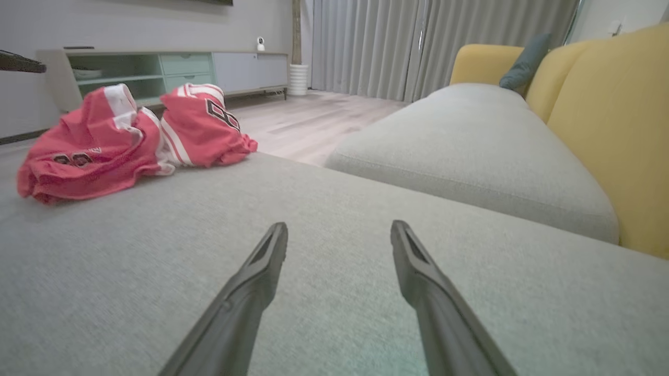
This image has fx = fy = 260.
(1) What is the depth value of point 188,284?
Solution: 0.17 m
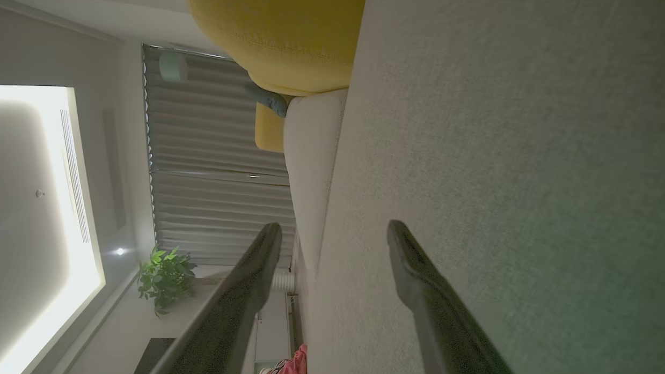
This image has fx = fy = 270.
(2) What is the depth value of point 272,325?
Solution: 2.76 m
